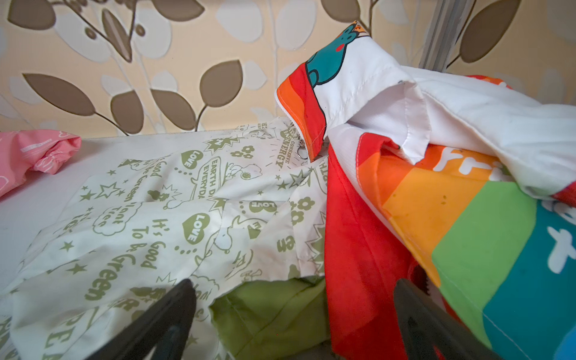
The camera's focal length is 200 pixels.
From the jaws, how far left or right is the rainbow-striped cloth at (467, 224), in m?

0.097 m to the right, more or less.

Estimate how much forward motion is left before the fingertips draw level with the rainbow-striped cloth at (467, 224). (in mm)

Around 25 mm forward.

